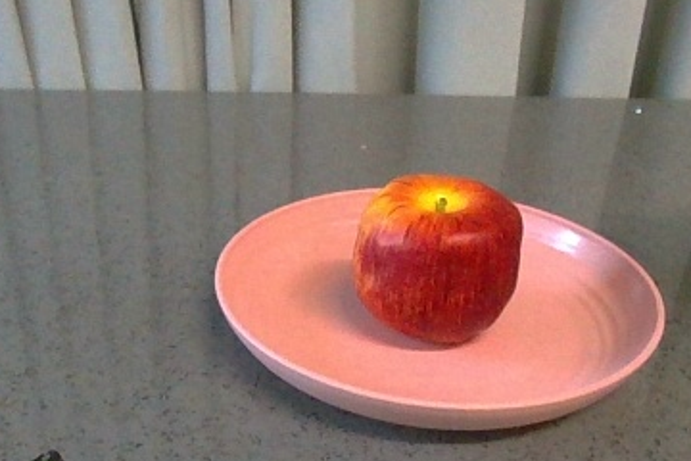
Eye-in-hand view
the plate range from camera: 34.9 cm
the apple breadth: 6.7 cm
